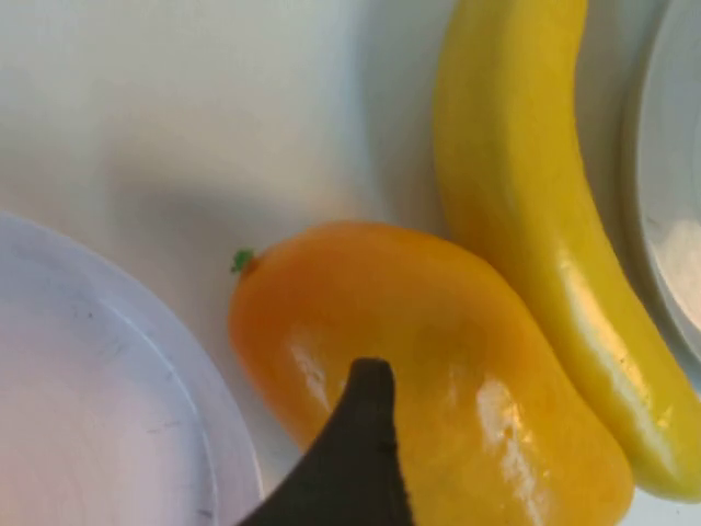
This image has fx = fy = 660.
<question>Tell me which of the surface at (651, 272) and the surface at (610, 483) is more distant from the lens.</question>
<answer>the surface at (651, 272)</answer>
<question>What's the camera's distance to the surface at (180, 499)?</question>
<answer>19.2 centimeters</answer>
<question>For this image, is the surface at (546, 352) less than 21 centimeters away from the camera?</question>
<answer>yes</answer>
<question>closer to camera: the surface at (636, 106) or the surface at (315, 507)?</question>
<answer>the surface at (315, 507)</answer>
